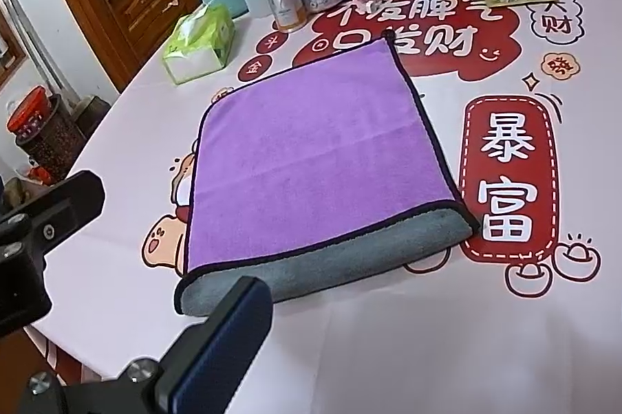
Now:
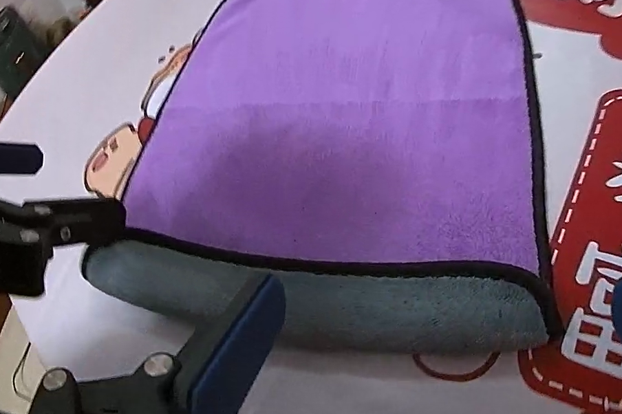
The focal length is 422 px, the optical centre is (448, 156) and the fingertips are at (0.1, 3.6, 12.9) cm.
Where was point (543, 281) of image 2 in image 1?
[457, 202]
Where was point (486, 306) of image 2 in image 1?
[432, 224]
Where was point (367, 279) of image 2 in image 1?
[364, 236]
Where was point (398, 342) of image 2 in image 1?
[393, 259]
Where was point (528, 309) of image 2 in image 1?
[455, 218]
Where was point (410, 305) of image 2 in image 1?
[392, 239]
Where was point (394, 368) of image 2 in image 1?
[396, 276]
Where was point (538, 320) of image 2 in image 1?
[462, 221]
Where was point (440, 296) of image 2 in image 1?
[406, 229]
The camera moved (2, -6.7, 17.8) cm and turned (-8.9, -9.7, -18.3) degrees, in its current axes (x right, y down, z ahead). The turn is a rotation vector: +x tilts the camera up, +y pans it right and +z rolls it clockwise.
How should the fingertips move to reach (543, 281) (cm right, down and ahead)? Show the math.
Same point in image 1: (457, 202)
Lens distortion: small
Without the rotation = (457, 202) rotated by (8.9, 9.7, 18.3) degrees = (523, 149)
Parallax in y = 149 − 281 = -132 px
Pixels from centre = 149 − 156 = -7 px
Depth = (focal length × move down − pixels from centre × move ahead) / parallax = (422 × (-6.7) − (-7) × 17.8) / (-132) = (-2827.4 − (-124.6)) / (-132) = -2702.8 / (-132) = 20.5 cm
Right of the camera ≈ 4.9 cm
Down from the camera ≈ 6.4 cm
Offset = (right, down, depth) − fingertips = (4.9, 6.4, 20.5) − (0.1, 3.6, 12.9) = (4.8, 2.8, 7.6) cm
Between the fingers? no
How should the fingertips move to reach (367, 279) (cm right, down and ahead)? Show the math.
Same point in image 1: (364, 236)
Lens distortion: small
Without the rotation = (364, 236) rotated by (8.9, 9.7, 18.3) degrees = (426, 151)
Parallax in y = 151 − 279 = -128 px
Pixels from centre = 151 − 156 = -5 px
Depth = (focal length × move down − pixels from centre × move ahead) / parallax = (422 × (-6.7) − (-5) × 17.8) / (-128) = (-2827.4 − (-89)) / (-128) = -2738.4 / (-128) = 21.4 cm
Right of the camera ≈ -4.3 cm
Down from the camera ≈ 6.5 cm
Offset = (right, down, depth) − fingertips = (-4.3, 6.5, 21.4) − (0.1, 3.6, 12.9) = (-4.4, 2.9, 8.5) cm
Between the fingers? no
